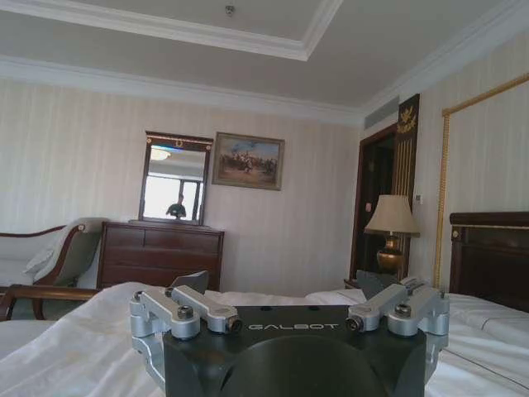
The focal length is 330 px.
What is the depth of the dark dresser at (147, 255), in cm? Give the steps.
True span ~ 110.3 cm
Edges: (99, 255), (222, 255)
Span in pixels = 222 - 99 = 123 px
Distance = focal length * true span / span in pixels = 330 * 110.3 / 123 = 295.9 cm
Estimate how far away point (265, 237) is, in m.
3.638
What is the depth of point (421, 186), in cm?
258.8
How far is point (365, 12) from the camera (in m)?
2.159
